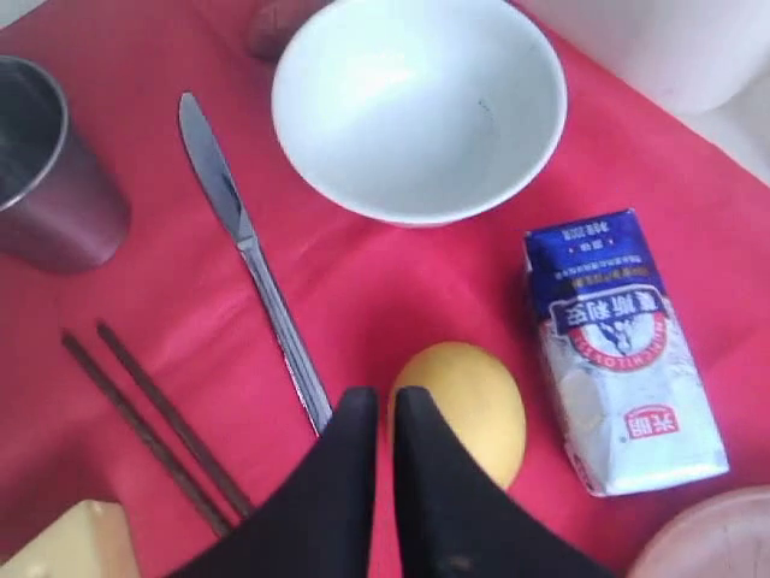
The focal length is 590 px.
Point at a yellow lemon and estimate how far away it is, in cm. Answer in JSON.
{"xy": [474, 391], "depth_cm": 21.7}
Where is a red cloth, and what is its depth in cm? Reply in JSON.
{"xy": [375, 292], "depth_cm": 28.1}
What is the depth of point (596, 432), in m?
0.216
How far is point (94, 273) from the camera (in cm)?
29.3
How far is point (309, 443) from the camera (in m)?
0.258
